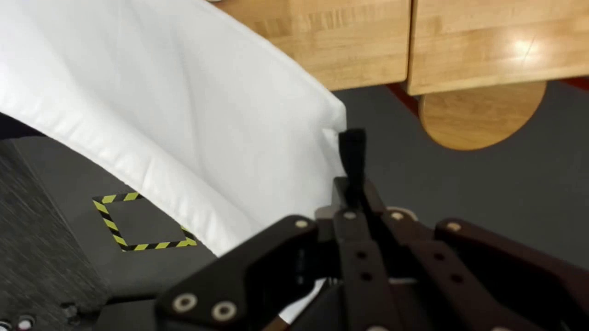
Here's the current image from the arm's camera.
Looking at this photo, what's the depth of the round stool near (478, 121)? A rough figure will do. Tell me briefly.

The round stool near (478, 121) is at a depth of 0.95 metres.

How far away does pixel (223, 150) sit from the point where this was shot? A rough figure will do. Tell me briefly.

From where the picture was taken, pixel (223, 150) is about 0.20 metres away.

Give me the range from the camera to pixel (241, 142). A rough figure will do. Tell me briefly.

From the lens, pixel (241, 142) is about 0.19 metres away.

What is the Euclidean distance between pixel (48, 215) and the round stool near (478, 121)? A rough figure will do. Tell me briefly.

The segment joining pixel (48, 215) and the round stool near (478, 121) has a length of 2.04 metres.

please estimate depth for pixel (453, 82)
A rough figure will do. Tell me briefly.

From the viewpoint of this photo, pixel (453, 82) is 0.56 metres away.

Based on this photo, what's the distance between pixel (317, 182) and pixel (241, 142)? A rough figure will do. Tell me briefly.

The distance of pixel (317, 182) from pixel (241, 142) is about 0.05 metres.

